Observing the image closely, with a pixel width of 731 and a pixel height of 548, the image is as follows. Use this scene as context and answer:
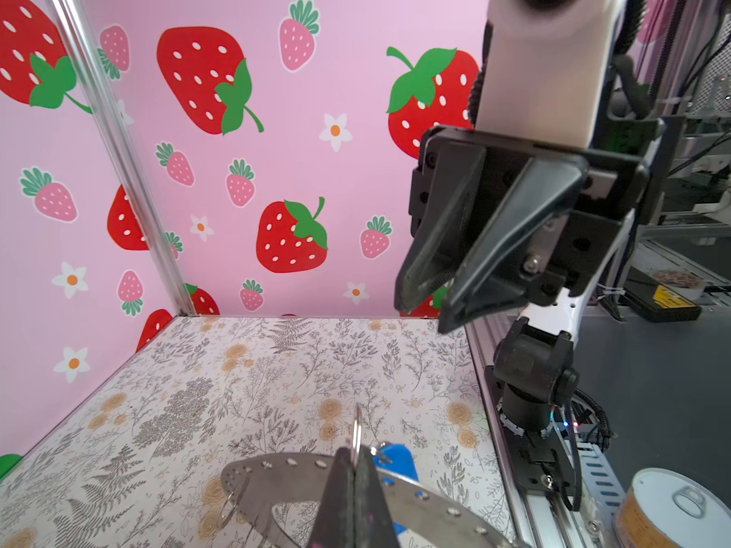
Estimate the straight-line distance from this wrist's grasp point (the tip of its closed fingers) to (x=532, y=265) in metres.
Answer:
0.113

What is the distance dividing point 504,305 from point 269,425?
446mm

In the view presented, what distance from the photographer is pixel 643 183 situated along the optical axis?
0.129 m

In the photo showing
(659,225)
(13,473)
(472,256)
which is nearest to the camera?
(472,256)

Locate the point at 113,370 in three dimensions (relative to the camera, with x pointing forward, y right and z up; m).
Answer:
(0.630, -0.542, -0.193)

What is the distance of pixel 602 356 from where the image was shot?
54.5cm

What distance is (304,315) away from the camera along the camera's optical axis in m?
0.796

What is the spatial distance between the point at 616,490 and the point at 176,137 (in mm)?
907

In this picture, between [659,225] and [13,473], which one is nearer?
[13,473]

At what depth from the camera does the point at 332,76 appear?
0.563 meters

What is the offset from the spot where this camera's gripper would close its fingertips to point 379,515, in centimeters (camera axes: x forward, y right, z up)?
(-2.7, 0.7, 0.5)

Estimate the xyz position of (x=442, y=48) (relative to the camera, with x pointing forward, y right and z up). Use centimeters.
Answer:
(52.9, 12.7, 34.9)

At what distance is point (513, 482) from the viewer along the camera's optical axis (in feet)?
1.235

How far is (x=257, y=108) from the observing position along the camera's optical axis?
59.9cm

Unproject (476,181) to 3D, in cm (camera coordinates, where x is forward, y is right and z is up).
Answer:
(14.7, 5.1, 4.0)

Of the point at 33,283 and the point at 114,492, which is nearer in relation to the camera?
the point at 114,492

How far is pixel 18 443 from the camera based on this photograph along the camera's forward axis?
0.465 meters

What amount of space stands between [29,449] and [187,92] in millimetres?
656

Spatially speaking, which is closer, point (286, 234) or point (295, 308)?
point (286, 234)

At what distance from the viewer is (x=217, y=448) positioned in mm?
442

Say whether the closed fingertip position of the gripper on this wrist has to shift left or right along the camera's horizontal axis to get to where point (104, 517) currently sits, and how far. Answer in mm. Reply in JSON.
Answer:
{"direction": "left", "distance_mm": 332}

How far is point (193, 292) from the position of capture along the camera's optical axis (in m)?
0.810

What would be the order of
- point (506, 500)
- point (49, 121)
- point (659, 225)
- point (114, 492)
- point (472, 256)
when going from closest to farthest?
point (472, 256) → point (506, 500) → point (114, 492) → point (49, 121) → point (659, 225)

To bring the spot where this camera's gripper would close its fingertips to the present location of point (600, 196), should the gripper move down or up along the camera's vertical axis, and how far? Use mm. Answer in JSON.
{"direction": "up", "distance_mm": 86}

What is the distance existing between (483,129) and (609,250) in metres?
0.080

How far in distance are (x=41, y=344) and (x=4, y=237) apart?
0.572 feet

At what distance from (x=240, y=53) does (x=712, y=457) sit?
0.900 meters
